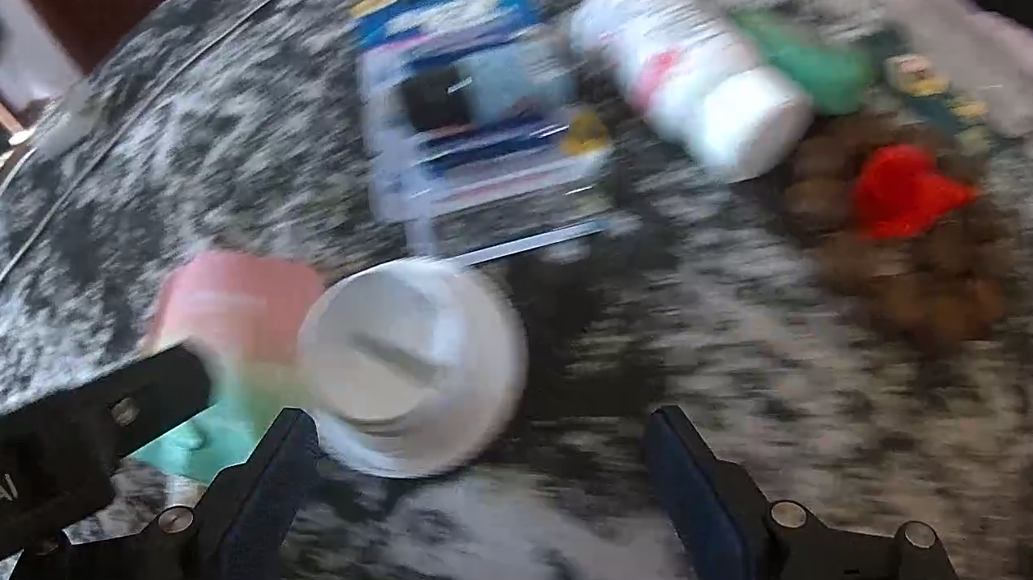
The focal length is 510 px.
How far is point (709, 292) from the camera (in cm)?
13.3
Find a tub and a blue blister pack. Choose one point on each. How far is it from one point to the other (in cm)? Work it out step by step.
Tub: pixel (413, 363), depth ≈ 11.8 cm
Blue blister pack: pixel (475, 96), depth ≈ 16.7 cm
Difference in the image plane ≈ 8.5 cm
Depth difference = 16.7 - 11.8 = 4.9 cm
Straight-line distance = sqrt(difference in the image plane^2 + depth difference^2) = sqrt(8.5^2 + 4.9^2) = 9.8 cm
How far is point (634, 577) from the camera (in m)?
0.101
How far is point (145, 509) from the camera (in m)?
0.126
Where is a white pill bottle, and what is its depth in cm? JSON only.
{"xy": [688, 79], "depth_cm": 14.5}
